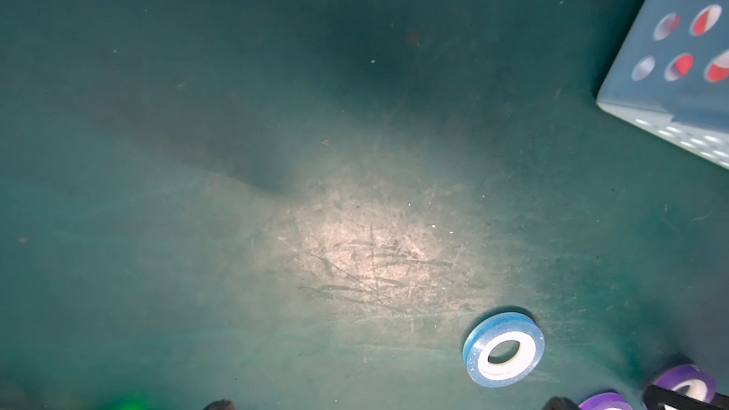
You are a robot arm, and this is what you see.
Is the blue tape roll inside 30 cm of the manipulator's finger tips? Answer: yes
